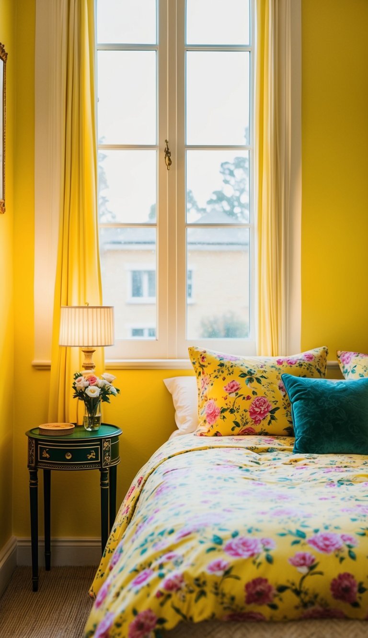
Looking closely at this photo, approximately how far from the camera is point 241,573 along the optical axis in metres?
1.24

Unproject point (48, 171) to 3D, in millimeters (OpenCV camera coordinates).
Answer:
(-711, -772, 2994)

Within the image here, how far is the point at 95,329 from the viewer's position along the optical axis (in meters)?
2.67

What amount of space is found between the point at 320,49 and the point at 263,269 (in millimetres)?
1229

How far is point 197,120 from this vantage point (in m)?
3.17

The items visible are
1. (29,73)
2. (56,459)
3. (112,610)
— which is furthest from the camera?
(29,73)

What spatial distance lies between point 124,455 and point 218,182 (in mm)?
1575

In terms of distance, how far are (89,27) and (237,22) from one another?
820mm

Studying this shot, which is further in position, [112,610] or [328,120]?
[328,120]

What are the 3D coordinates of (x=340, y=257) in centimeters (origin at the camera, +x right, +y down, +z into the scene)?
(85, -33, 310)

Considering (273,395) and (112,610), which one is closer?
(112,610)

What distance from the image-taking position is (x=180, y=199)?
3143mm

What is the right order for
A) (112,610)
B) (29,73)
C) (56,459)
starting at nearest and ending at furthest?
(112,610)
(56,459)
(29,73)

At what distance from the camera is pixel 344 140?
309 centimetres

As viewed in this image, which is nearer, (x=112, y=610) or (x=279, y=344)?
(x=112, y=610)

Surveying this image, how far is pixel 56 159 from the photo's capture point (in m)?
2.99

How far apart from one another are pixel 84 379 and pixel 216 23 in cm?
208

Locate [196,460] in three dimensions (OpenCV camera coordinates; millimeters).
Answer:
(45, 522, 2105)

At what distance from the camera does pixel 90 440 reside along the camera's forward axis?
8.34 feet

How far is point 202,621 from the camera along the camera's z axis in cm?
123

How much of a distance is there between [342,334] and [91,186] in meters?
1.55

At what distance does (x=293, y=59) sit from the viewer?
120 inches

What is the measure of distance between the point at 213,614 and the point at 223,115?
8.70 ft
